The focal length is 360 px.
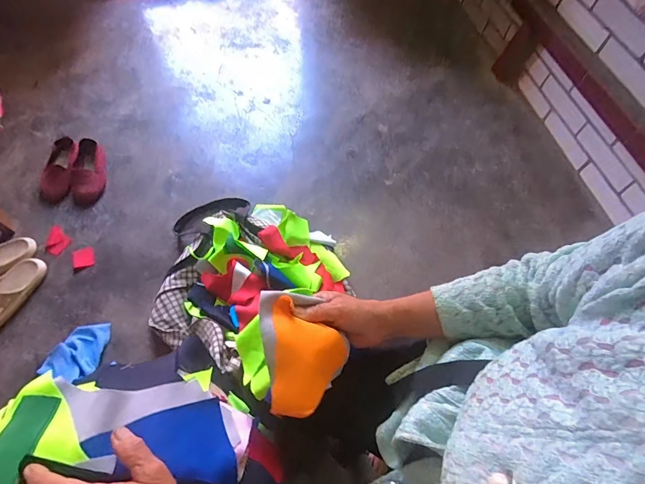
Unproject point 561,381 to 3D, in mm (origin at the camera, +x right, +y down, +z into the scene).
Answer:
(159, 93, 241)

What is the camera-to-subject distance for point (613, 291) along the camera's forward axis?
0.242 m

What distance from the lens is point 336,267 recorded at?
0.963 m

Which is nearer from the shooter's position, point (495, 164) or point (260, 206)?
point (260, 206)

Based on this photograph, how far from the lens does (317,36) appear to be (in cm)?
164.8

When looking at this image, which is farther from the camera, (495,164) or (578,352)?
(495,164)

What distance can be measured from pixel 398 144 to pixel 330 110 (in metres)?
0.336

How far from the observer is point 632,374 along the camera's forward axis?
202 mm

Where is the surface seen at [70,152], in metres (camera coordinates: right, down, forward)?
(-0.782, -0.278, 1.125)

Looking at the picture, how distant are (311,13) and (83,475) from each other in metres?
1.937

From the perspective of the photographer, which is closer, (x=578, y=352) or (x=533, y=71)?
(x=578, y=352)

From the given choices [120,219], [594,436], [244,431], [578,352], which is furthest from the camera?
[120,219]

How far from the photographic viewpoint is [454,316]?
426 mm

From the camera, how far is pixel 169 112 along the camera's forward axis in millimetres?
1317

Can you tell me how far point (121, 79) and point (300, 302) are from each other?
141.5cm

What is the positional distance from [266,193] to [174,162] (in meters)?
0.319

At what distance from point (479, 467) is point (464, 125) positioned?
1257mm

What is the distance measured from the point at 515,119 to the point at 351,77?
0.657m

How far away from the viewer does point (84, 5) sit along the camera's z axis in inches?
59.63

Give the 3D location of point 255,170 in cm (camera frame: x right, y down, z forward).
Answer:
(-22.2, -23.4, 119.3)

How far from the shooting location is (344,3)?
6.203ft

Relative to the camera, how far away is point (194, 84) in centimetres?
140.4

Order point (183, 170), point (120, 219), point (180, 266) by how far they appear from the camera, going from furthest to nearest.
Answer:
point (183, 170), point (120, 219), point (180, 266)
